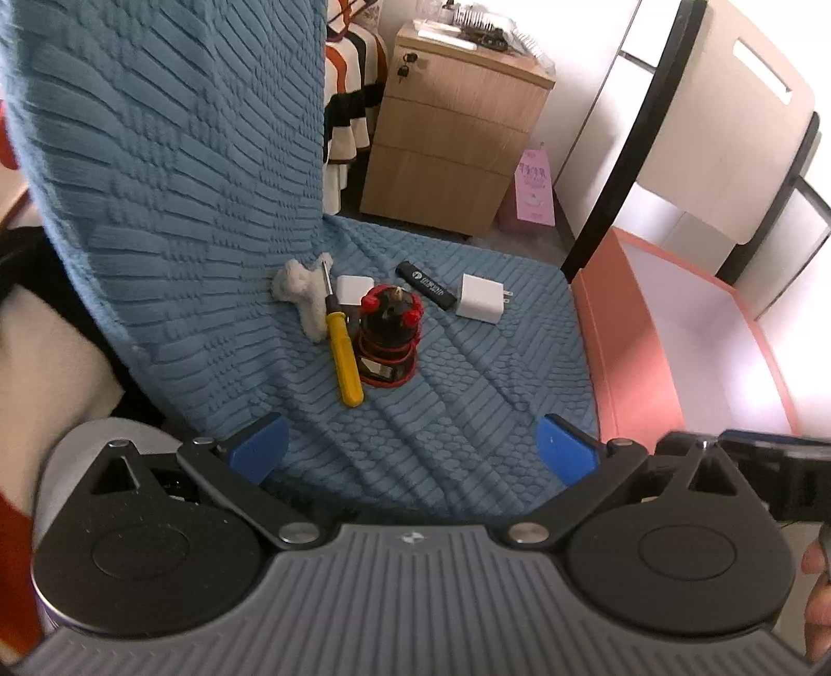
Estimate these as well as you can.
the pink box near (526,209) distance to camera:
124.9 centimetres
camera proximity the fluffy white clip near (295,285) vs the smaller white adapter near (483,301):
the fluffy white clip
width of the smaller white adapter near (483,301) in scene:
5.6 centimetres
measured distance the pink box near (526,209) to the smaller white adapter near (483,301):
93.2 centimetres
